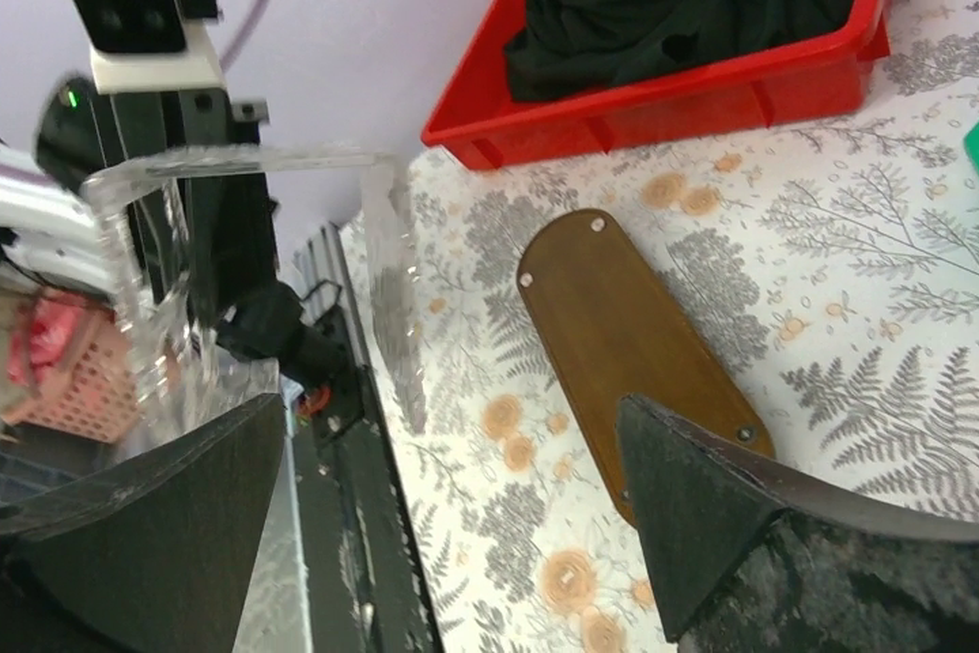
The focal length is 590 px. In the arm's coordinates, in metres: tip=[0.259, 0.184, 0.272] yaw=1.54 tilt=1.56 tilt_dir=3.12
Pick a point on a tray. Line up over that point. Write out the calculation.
Tray: at (632, 354)
Where the gripper would land: (761, 611)
Gap right in the picture ≈ -0.027 m
Gap up in the picture ≈ 0.165 m
Picture right, in the arm's axes = (cos(yaw), sin(yaw)) = (cos(1.54), sin(1.54)) = (0.031, 1.000)
Picture up, in the arm's axes = (-sin(yaw), cos(yaw)) = (-1.000, 0.031)
Move = gap right × picture right + gap up × picture up = -0.027 × (0.031, 1.000) + 0.165 × (-1.000, 0.031) = (-0.166, -0.022) m
Target = tip + move = (0.259, 0.184) + (-0.166, -0.022) = (0.093, 0.162) m
Length of the move = √((-0.166)² + (-0.022)²) = 0.167 m
Lined up already (within 0.02 m)? 0.167 ≥ 0.02, so no
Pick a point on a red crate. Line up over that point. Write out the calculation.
Red crate: at (687, 95)
Where the gripper would land: (761, 611)
Gap right in the picture ≈ 0.073 m, after correcting for the viewing angle (in raw pixels, the point is left of the landing spot)
Gap up in the picture ≈ 0.353 m
Picture right, in the arm's axes = (cos(yaw), sin(yaw)) = (cos(1.54), sin(1.54)) = (0.031, 1.000)
Picture up, in the arm's axes = (-sin(yaw), cos(yaw)) = (-1.000, 0.031)
Move = gap right × picture right + gap up × picture up = 0.073 × (0.031, 1.000) + 0.353 × (-1.000, 0.031) = (-0.351, 0.084) m
Target = tip + move = (0.259, 0.184) + (-0.351, 0.084) = (-0.092, 0.268) m
Length of the move = √((-0.351)² + 0.084²) = 0.361 m
Lined up already (within 0.02 m)? 0.361 ≥ 0.02, so no
